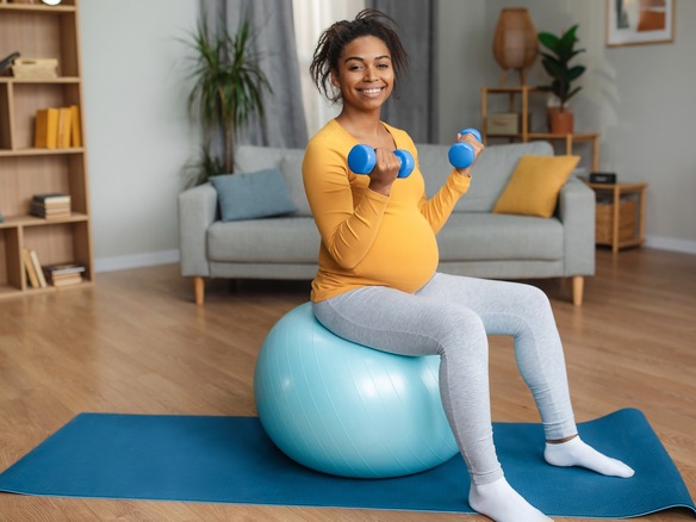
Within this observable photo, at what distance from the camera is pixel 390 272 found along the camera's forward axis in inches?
90.5

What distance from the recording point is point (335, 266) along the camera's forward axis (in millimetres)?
2330

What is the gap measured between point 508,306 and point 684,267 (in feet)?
10.6

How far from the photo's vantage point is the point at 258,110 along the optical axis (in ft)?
18.7

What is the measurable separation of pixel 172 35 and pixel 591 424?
3.81 metres

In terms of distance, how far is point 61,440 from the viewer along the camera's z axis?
8.83 feet

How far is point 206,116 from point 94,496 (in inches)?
139

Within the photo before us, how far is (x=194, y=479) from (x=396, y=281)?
742 millimetres

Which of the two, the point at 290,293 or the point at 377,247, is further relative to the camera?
the point at 290,293

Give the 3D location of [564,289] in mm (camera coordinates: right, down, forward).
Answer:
(1109, 144, 4674)

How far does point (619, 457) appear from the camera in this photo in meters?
2.46

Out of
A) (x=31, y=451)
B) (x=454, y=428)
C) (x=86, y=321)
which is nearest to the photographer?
(x=454, y=428)

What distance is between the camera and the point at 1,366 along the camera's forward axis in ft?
11.5

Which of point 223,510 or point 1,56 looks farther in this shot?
point 1,56

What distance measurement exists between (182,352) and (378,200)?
181 cm

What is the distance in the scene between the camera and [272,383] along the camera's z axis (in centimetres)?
236

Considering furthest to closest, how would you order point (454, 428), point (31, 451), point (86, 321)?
point (86, 321) > point (31, 451) > point (454, 428)

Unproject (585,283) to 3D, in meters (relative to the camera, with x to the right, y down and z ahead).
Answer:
(1.25, 0.12, 4.80)

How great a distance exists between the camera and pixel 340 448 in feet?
7.46

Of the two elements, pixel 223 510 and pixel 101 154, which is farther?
pixel 101 154

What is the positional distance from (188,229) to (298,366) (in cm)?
228

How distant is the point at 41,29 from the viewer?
16.4ft

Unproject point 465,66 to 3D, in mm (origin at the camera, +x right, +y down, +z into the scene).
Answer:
(896, -1487, 6973)
